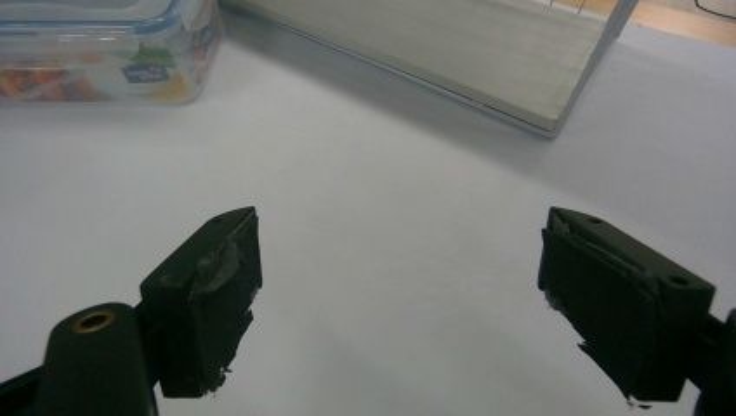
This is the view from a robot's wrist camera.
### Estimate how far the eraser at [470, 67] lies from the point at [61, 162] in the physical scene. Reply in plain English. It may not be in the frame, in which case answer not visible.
not visible

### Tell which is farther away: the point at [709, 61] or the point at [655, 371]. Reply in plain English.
The point at [709, 61] sits farther back.

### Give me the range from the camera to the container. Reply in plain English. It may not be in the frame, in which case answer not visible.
That's 24.6 cm.

